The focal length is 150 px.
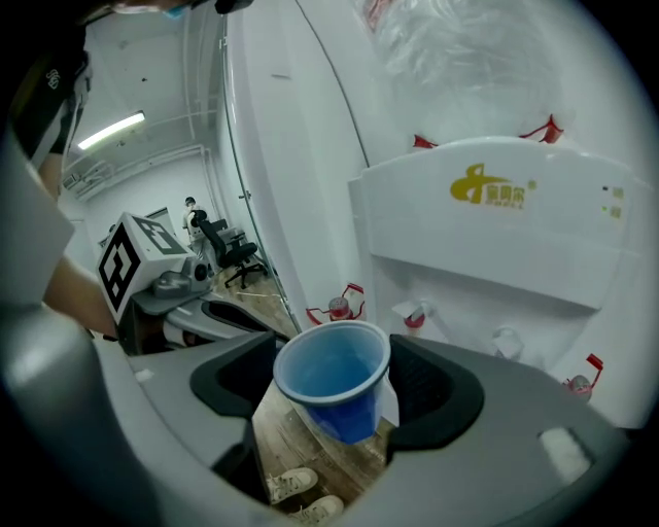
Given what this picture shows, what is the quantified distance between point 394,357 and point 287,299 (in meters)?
0.660

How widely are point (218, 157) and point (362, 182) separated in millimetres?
4325

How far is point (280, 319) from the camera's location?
48.76 inches

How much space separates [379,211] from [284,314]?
1314mm

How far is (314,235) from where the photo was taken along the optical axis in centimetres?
66.1

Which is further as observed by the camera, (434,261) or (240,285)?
(240,285)

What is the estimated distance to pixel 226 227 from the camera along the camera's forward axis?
3.243 meters

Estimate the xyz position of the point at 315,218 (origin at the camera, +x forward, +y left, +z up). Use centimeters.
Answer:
(64.6, 6.6, 18.1)

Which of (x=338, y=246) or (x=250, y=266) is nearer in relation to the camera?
(x=338, y=246)

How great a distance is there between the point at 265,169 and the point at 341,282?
2.016ft

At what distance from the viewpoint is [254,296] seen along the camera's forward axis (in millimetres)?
1645

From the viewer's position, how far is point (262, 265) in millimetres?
2262

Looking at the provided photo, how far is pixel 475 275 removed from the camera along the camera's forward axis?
0.336 ft

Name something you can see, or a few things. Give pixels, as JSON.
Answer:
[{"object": "white water dispenser", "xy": [515, 238]}, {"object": "blue plastic cup", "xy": [335, 376]}]

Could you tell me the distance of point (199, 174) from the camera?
2653 millimetres

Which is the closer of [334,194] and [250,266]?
[334,194]

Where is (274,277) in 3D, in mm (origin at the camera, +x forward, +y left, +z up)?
(657, 248, -71)

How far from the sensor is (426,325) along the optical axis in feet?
0.665
